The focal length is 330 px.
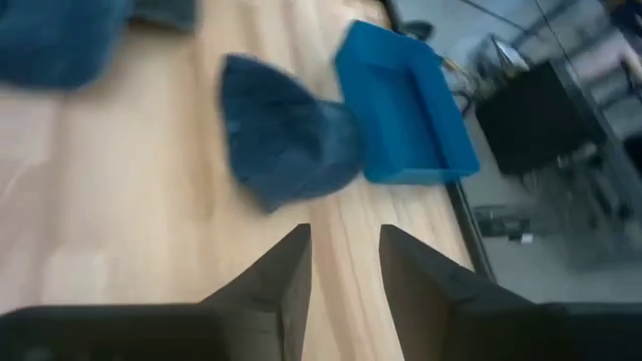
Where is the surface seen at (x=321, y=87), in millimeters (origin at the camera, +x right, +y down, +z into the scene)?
(2, -145, 499)

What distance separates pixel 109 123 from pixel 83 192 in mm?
76

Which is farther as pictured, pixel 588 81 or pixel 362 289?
pixel 588 81

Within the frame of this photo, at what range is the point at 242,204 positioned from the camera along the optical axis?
359 millimetres

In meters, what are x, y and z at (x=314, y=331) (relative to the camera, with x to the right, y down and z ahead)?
(-0.006, 0.158, 0.341)

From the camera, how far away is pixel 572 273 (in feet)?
7.604

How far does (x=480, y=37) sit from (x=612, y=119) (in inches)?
53.02

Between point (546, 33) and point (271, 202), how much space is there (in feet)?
13.208

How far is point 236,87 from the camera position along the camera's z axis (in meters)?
0.377

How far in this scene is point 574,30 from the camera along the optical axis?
3022mm

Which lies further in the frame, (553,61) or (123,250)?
(553,61)

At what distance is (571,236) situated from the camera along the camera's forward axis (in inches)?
99.48

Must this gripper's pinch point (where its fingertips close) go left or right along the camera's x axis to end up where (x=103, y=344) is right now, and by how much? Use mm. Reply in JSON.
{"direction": "left", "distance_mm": 34}

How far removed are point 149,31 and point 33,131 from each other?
178mm

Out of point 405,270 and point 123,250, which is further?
point 123,250

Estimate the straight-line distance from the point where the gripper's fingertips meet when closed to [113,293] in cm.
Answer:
25.6

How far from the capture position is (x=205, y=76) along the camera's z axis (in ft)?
1.320

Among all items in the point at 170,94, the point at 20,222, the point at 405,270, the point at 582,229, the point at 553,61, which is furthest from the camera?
the point at 582,229

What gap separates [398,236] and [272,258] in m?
0.038

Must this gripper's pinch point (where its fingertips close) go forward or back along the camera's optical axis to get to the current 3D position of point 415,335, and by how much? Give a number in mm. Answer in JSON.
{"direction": "back", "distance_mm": 32}

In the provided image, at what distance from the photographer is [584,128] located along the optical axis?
1889 mm

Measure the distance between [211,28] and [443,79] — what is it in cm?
37.9

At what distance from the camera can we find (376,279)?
40.8cm

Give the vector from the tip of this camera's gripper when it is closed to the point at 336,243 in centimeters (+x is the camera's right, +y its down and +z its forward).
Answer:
(1.0, 5.7, 29.1)

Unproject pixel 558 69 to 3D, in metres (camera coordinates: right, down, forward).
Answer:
(1.515, -0.715, 2.039)

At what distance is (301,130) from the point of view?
377mm

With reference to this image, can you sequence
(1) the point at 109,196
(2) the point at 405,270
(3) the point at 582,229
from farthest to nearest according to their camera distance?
(3) the point at 582,229, (1) the point at 109,196, (2) the point at 405,270
